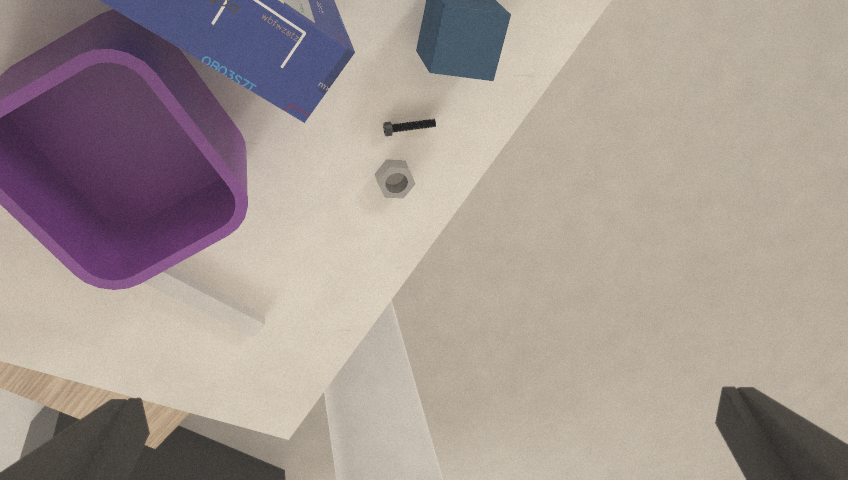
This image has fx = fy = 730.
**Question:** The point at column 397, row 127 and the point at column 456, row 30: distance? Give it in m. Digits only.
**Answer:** 0.070

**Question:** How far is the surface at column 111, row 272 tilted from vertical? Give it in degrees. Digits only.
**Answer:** 0

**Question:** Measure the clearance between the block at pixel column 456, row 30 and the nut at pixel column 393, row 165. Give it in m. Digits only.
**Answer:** 0.063

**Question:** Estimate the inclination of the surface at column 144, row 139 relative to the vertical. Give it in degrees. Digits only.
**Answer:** 90

